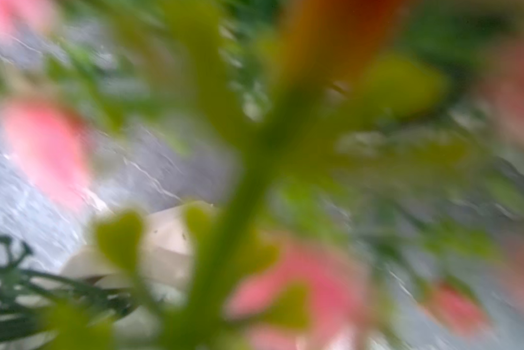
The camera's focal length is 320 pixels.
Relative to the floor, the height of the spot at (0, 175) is 0.0 centimetres.
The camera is 15.7 centimetres above the floor.
